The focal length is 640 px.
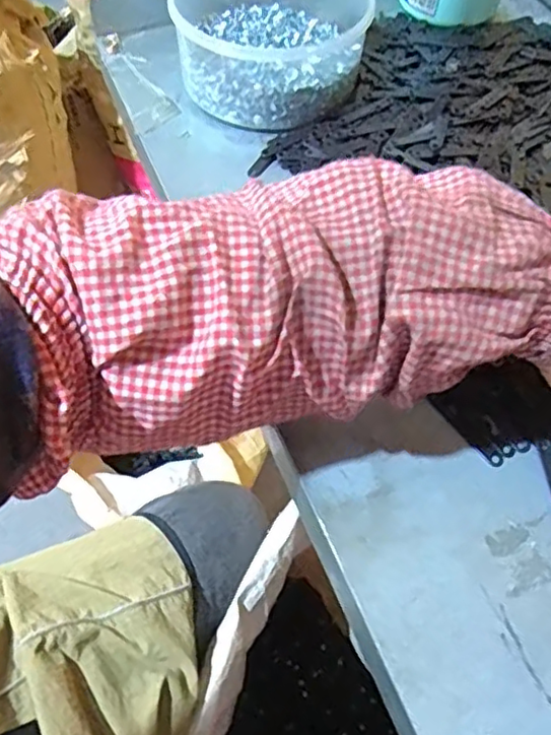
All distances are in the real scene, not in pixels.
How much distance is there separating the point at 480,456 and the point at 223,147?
293mm

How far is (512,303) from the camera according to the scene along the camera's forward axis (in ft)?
0.85

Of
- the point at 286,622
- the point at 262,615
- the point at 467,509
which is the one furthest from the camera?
the point at 286,622

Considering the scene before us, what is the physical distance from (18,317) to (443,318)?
15.7cm

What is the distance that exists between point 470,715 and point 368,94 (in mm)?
420

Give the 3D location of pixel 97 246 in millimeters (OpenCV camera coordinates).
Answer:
(-67, -45, 237)

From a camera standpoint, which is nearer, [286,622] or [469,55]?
[469,55]

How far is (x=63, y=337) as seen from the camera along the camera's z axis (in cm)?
23.6

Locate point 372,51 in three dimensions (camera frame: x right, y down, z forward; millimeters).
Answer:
(82, -266, 534)

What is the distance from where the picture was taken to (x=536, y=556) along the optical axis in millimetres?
315

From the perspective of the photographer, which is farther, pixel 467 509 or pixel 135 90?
pixel 135 90

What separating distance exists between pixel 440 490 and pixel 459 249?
0.448ft

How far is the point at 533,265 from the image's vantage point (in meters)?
0.26

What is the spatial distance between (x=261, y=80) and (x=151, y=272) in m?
0.28

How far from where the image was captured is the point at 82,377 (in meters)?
0.25

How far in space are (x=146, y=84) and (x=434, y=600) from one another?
1.440 ft

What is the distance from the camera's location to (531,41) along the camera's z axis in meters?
0.55

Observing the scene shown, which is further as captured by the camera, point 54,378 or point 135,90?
point 135,90

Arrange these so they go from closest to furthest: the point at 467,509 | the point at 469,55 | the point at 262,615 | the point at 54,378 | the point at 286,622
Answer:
the point at 54,378, the point at 467,509, the point at 469,55, the point at 262,615, the point at 286,622

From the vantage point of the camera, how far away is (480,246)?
252 mm

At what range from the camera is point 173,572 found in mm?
557

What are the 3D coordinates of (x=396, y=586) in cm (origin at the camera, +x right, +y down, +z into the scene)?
(5.7, 10.3, 30.4)

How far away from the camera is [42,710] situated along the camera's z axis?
1.447 ft
